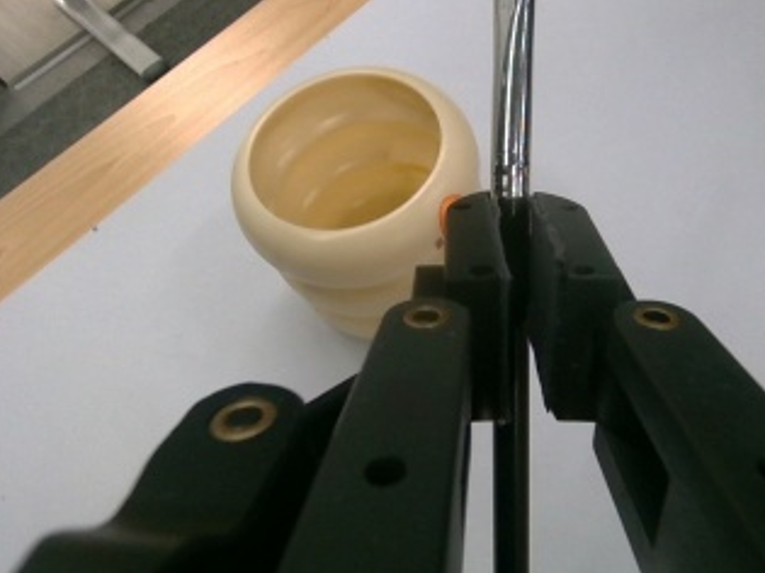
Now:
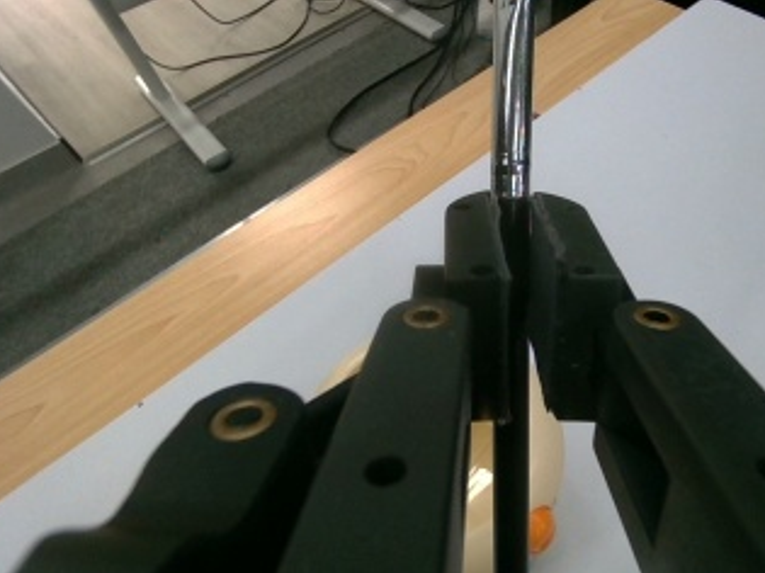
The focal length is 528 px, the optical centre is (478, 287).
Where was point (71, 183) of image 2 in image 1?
[1, 111]
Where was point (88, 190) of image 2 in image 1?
[21, 117]
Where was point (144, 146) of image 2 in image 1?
[72, 64]
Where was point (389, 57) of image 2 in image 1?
out of view
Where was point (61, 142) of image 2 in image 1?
out of view
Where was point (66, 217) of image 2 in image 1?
[4, 146]
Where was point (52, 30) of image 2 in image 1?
out of view
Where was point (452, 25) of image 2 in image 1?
out of view
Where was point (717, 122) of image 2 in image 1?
out of view
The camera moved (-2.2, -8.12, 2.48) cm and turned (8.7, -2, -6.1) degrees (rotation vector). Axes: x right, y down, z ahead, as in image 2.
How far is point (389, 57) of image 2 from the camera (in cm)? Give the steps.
In image 1: out of view, so can't triangulate
Depth by eye: about 158.2 cm
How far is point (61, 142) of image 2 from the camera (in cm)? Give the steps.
In image 1: out of view, so can't triangulate
Depth by eye: about 136.3 cm
